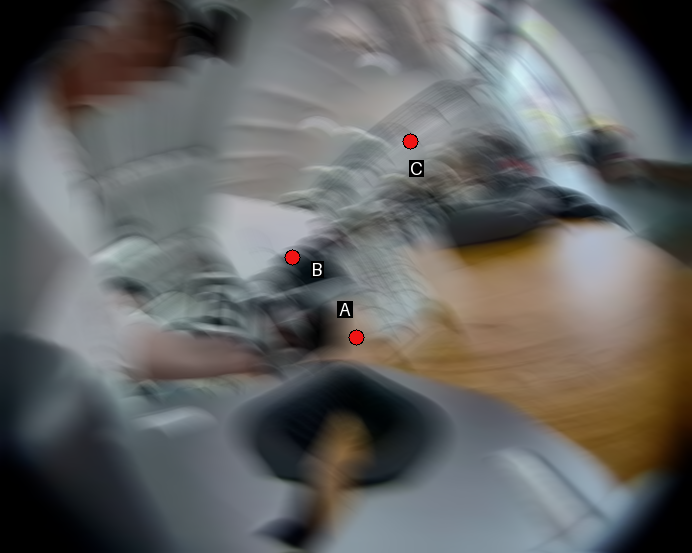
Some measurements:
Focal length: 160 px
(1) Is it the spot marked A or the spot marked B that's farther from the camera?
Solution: the spot marked B
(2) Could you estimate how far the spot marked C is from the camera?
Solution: 13 ft
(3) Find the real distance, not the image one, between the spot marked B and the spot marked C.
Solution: 16 ft
